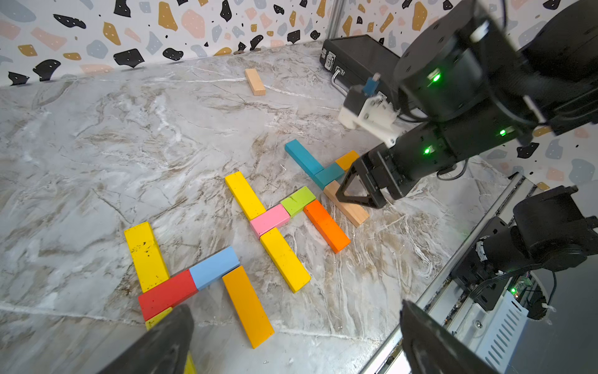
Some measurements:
Counting only the direction the gripper points, the long orange block seen at (333, 234) is ahead of the jaw tips by 215 mm.
From the end effector fingertips to the long yellow wooden block seen at (283, 256) it is 215 mm.
The lateral correction needed for the long orange block seen at (333, 234) is to the right.
Looking down the gripper's axis, the fingertips are behind the long teal block seen at (296, 150) by 356 mm.
Taken left-right from the claw, the long teal block seen at (296, 150) is located 1 mm right.
